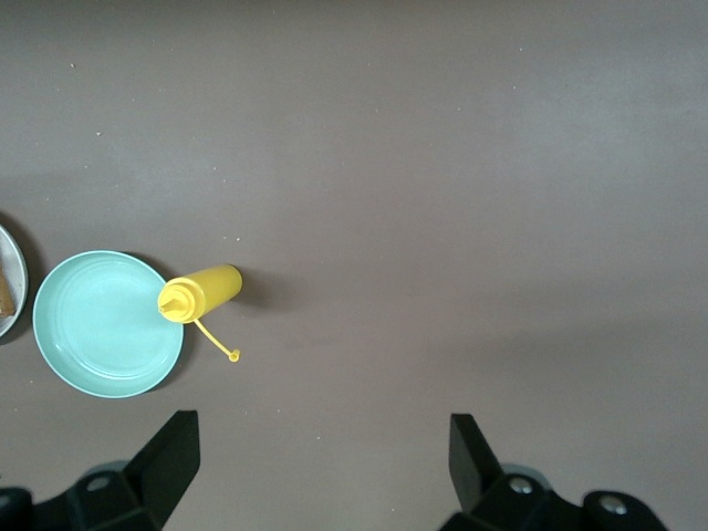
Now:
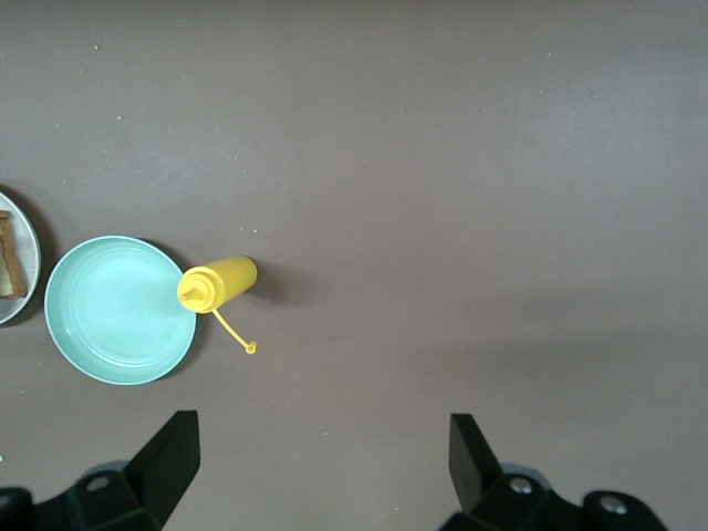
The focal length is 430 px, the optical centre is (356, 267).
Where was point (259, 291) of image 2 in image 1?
[245, 298]
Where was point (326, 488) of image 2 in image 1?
[322, 492]
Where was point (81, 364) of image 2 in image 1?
[72, 379]
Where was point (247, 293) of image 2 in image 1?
[232, 301]
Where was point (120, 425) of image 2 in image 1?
[114, 438]
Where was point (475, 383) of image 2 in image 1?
[464, 380]
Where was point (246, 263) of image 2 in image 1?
[230, 272]
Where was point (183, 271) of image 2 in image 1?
[165, 283]
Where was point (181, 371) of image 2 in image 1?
[172, 381]
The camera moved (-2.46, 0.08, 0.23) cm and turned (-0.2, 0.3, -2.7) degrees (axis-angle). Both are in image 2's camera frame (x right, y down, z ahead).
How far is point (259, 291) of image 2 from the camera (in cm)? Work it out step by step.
Same point in image 1: (245, 298)
Lens distortion: small
With the camera's turn undone = (245, 298) rotated by (0.2, -0.3, 2.7) degrees = (241, 291)
Disparity in x = 241 - 259 = -18 px
Pixels from centre = 241 - 356 = -115 px
Depth = (focal length * move right - pixels from centre * move ahead) / disparity = (430 * (-2.46) - (-115) * 0.23) / (-18) = (-1057.8 - (-26.45)) / (-18) = -1031.35 / (-18) = 57.3 cm
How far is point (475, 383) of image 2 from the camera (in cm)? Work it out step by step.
Same point in image 1: (464, 380)
Lens distortion: small
With the camera's turn undone = (464, 380) rotated by (0.2, -0.3, 2.7) degrees = (456, 383)
Disparity in x = 456 - 475 = -19 px
Pixels from centre = 456 - 356 = 100 px
Depth = (focal length * move right - pixels from centre * move ahead) / disparity = (430 * (-2.46) - 100 * 0.23) / (-19) = (-1057.8 - 23) / (-19) = -1080.8 / (-19) = 56.9 cm
